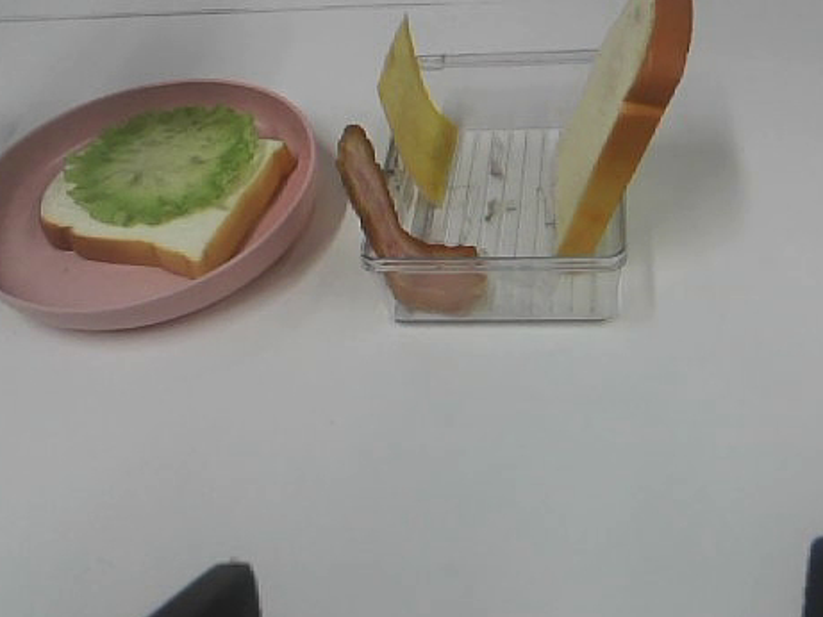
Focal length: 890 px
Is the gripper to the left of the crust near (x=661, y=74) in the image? yes
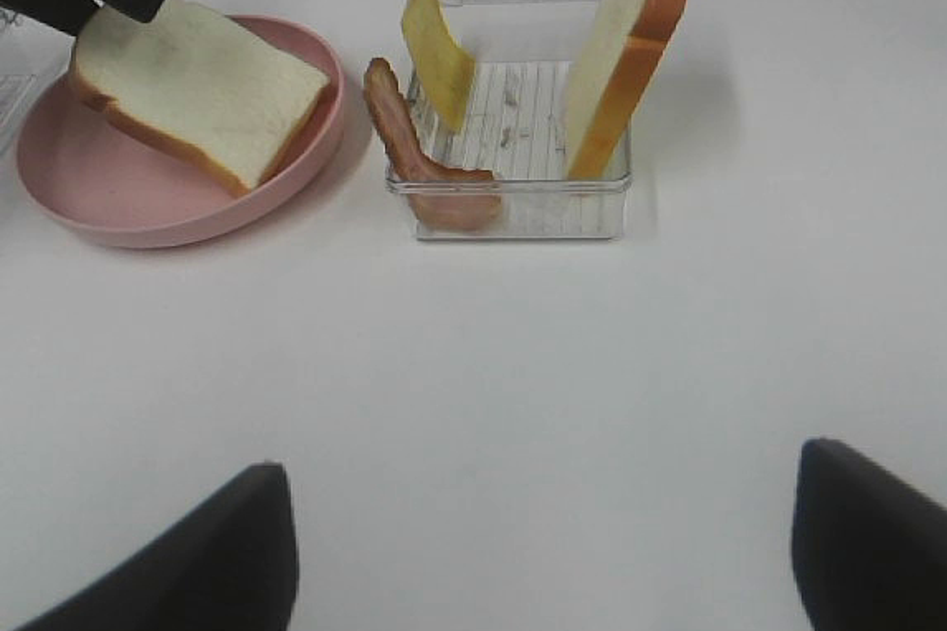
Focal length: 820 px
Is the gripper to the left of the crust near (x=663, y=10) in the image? yes
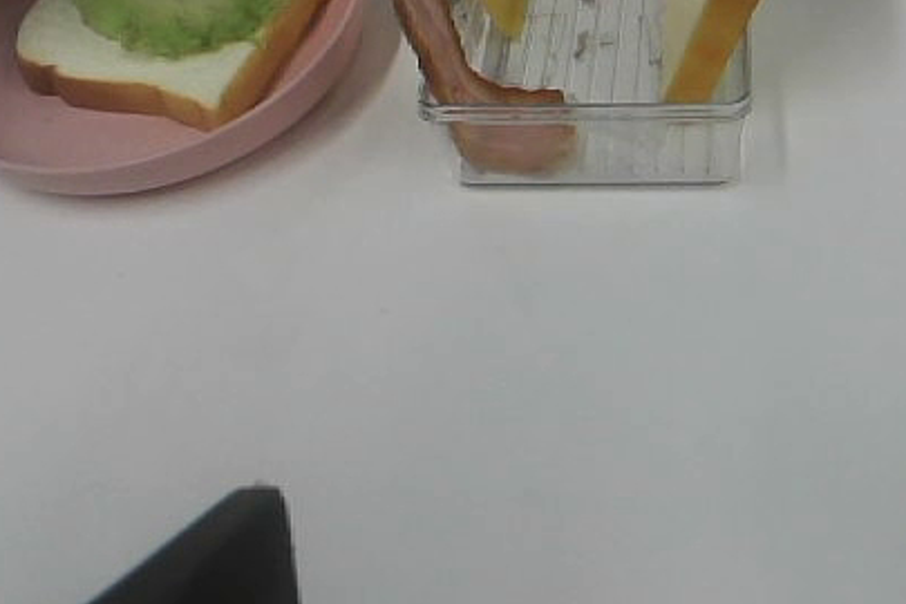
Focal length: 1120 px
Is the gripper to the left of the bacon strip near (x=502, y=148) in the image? no
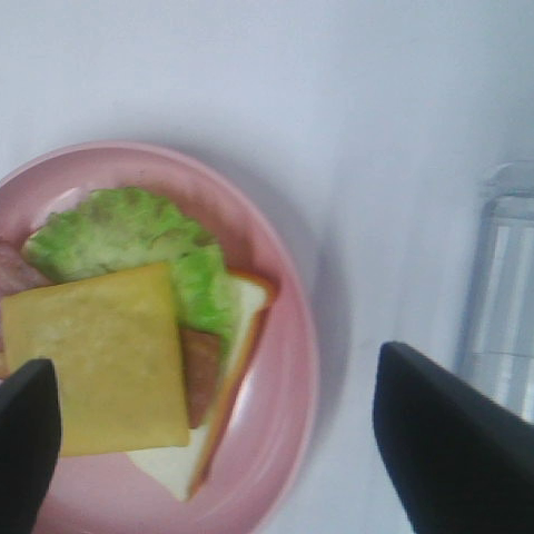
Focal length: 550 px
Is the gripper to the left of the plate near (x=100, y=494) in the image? no
